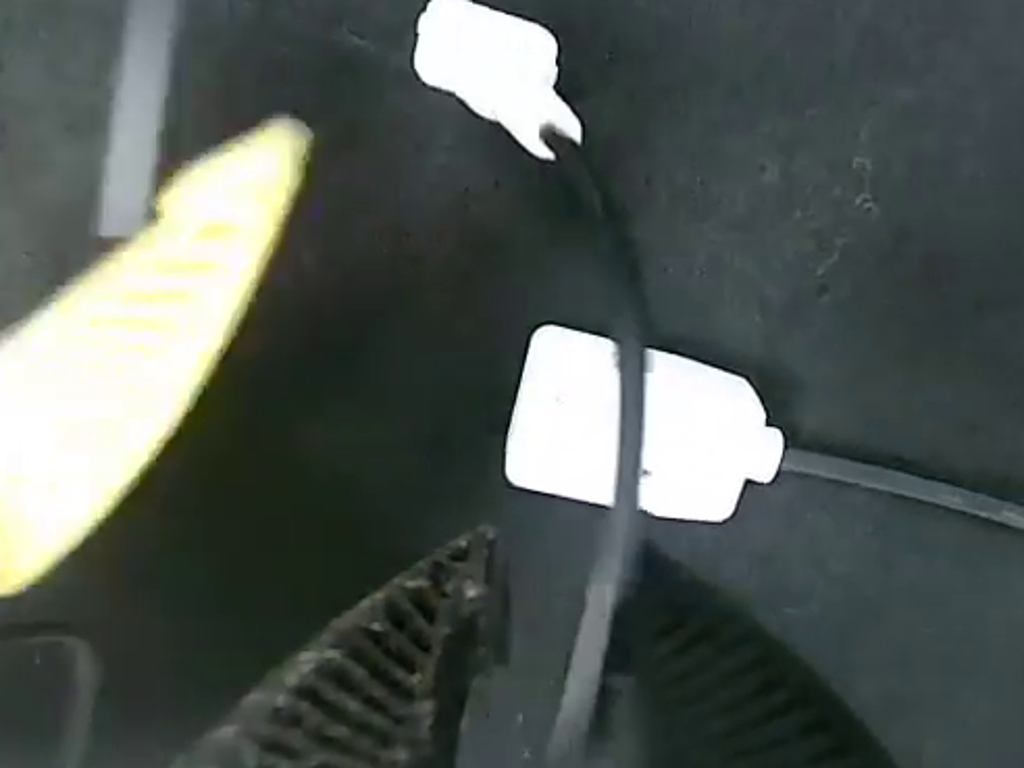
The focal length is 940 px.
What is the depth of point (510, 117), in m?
0.181
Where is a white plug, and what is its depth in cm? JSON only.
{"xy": [479, 55], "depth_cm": 17.7}
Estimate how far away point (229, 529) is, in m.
0.218
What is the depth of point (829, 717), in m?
0.095
